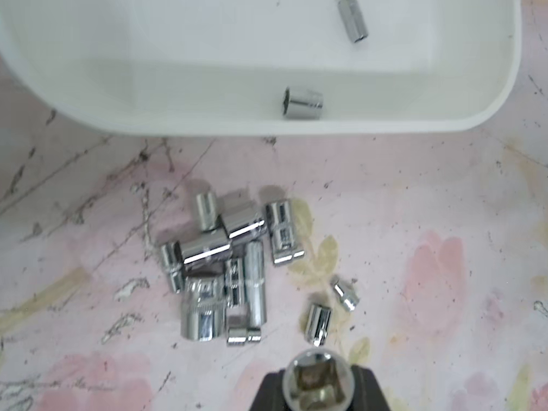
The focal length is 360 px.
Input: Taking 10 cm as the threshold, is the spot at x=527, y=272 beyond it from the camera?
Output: yes
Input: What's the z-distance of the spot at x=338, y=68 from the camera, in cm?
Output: 22.2 cm
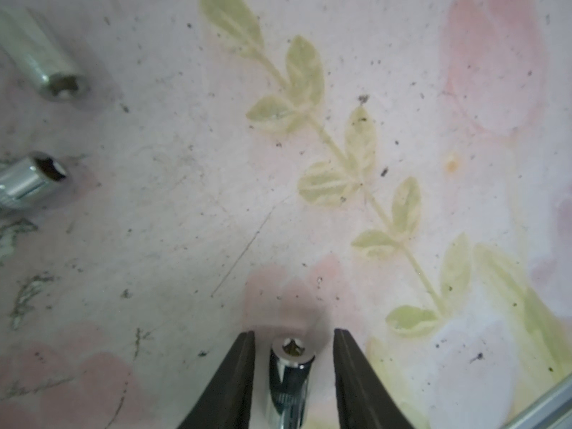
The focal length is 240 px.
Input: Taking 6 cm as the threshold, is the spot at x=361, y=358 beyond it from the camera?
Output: yes
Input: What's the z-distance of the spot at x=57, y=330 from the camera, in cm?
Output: 8.8 cm
